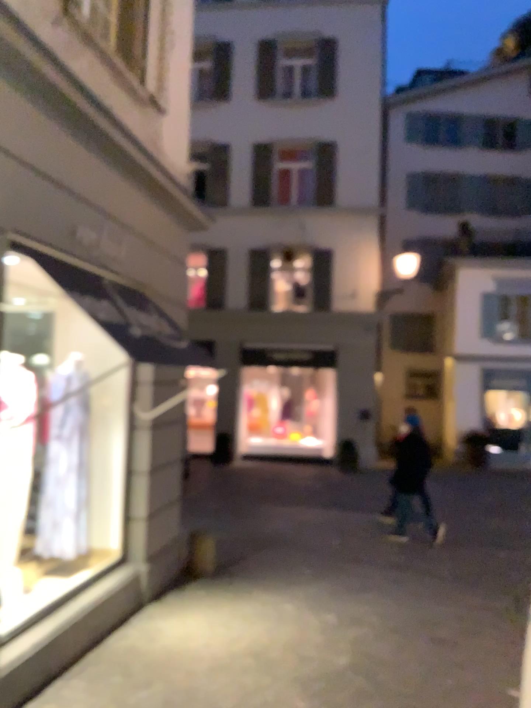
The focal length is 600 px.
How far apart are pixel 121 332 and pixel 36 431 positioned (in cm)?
150

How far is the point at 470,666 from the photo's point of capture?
14.1 ft

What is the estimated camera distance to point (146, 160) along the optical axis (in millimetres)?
4953

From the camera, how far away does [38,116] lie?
351cm

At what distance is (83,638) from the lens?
13.7ft

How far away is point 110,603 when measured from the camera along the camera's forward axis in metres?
4.69

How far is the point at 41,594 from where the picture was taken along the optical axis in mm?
4242

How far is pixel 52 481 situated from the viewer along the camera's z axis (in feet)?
15.8

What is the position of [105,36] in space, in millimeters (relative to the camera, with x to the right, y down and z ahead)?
(-1196, -2331, 4520)

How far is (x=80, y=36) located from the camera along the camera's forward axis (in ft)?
13.6

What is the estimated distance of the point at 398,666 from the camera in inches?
167

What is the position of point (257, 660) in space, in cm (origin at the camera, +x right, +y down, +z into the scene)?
(-5, 220, 422)

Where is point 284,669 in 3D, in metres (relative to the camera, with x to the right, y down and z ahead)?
(0.14, 2.21, 4.11)

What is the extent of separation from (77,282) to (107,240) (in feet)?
2.56

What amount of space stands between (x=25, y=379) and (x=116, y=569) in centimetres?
179
